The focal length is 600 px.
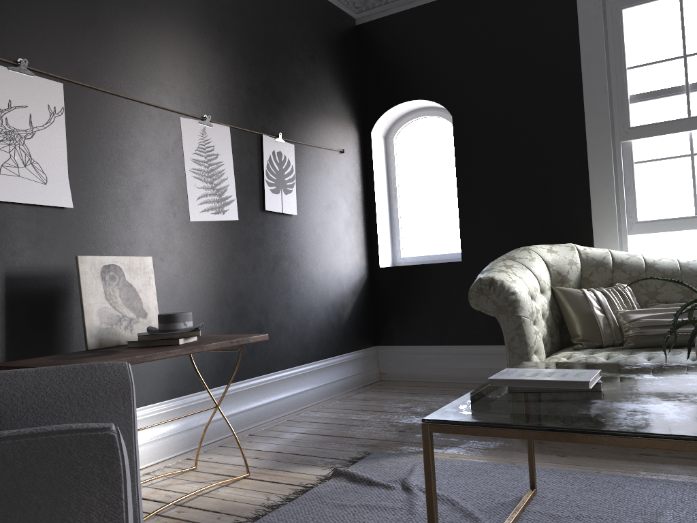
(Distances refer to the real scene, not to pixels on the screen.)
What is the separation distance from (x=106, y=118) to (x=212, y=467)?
2.00 metres

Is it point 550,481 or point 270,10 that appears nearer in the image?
point 550,481

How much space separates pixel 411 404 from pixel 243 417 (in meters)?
1.30

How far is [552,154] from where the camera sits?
4995mm

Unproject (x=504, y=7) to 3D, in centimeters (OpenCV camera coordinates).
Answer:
(133, -228, 517)

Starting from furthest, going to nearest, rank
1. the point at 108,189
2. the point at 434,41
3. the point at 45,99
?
1. the point at 434,41
2. the point at 108,189
3. the point at 45,99

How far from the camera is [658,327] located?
140 inches

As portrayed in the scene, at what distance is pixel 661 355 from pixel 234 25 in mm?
3511

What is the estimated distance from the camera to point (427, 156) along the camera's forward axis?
5.92 meters

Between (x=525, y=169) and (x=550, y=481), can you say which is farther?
(x=525, y=169)

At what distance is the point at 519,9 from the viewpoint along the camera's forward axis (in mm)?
5112

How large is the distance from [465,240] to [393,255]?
3.05ft

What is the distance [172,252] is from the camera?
3.67 metres

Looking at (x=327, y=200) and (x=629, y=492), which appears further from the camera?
(x=327, y=200)

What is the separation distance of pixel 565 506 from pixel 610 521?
0.66 ft

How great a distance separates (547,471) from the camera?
2.84 m

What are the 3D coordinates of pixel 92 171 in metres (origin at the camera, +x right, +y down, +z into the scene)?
(-1.37, -0.54, 3.22)

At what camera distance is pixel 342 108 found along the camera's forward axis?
5572 millimetres

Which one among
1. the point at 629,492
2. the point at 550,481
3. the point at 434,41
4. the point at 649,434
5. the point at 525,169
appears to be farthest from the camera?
the point at 434,41

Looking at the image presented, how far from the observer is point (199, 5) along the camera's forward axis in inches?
158

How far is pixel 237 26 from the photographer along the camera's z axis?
4348 mm

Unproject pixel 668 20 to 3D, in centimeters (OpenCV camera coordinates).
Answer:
(237, -188, 447)

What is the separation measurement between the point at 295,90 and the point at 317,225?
111 cm
